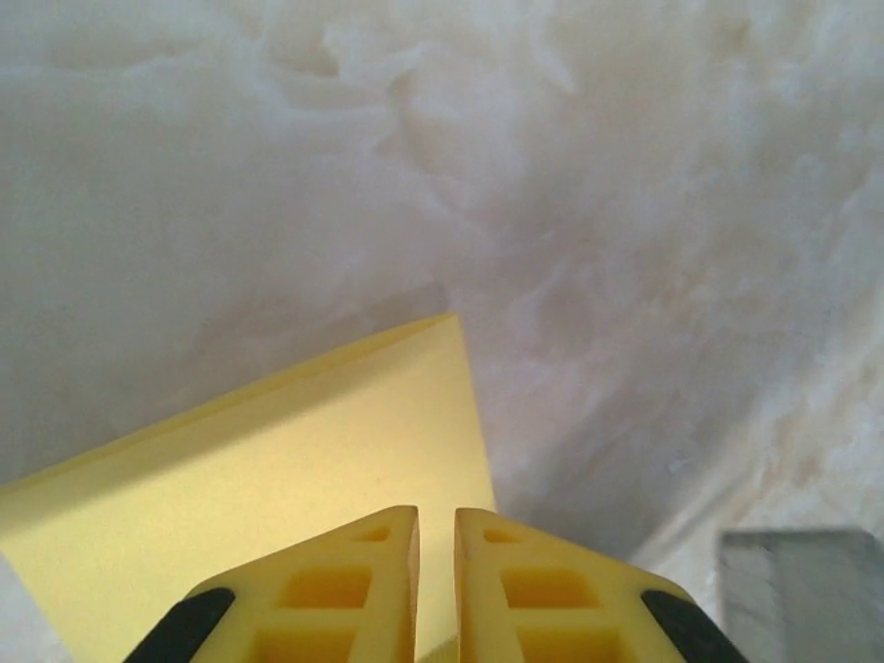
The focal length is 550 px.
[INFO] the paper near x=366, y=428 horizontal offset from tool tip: left: 1.7 centimetres
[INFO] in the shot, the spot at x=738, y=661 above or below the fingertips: below
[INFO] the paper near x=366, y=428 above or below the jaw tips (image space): above
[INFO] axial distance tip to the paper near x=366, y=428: 3.8 centimetres
